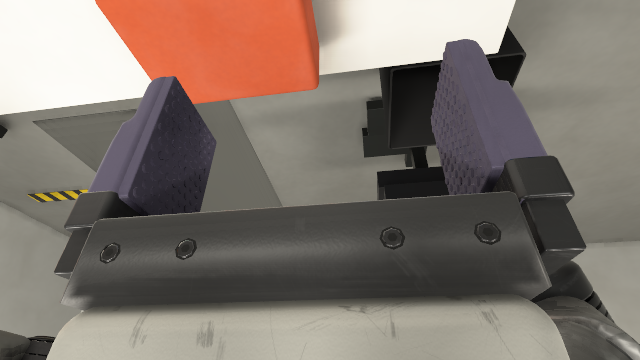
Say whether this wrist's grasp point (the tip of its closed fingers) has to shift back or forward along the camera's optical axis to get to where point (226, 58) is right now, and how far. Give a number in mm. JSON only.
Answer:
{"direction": "forward", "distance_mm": 194}

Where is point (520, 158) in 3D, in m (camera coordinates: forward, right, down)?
(0.075, 0.047, -0.005)

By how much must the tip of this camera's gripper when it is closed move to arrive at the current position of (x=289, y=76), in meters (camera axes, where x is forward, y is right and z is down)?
(0.211, -0.029, -0.077)

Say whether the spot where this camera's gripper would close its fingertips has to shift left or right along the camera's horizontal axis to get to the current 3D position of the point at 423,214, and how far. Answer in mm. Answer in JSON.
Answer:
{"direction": "right", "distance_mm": 24}

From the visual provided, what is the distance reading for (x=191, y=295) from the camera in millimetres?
63

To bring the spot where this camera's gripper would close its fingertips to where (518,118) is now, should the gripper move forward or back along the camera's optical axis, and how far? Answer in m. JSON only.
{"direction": "back", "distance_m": 0.044}

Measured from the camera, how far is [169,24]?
292 millimetres

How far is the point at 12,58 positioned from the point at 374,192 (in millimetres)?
2065

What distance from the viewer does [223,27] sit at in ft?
0.96

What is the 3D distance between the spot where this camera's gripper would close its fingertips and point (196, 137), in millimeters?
49

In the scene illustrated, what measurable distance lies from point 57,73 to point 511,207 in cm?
55.8

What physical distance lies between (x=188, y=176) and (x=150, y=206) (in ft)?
0.08

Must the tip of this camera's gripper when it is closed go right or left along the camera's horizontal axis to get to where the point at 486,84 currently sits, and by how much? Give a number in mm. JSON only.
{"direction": "right", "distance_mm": 50}

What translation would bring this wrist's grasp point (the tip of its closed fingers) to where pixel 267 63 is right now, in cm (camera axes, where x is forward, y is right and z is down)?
(19.8, -5.0, -8.6)

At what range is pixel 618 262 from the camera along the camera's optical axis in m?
2.91

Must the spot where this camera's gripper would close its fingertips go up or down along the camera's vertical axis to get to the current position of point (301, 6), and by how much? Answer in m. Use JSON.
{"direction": "up", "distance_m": 0.120}

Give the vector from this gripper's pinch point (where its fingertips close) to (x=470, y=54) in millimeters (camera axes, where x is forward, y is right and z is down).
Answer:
(-28, 49, -7)

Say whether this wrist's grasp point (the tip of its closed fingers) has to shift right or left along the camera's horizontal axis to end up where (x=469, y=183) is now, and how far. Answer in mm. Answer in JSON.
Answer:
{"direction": "right", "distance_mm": 46}

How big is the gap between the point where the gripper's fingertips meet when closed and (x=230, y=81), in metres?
0.25

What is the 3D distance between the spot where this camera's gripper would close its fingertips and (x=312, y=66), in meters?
0.22
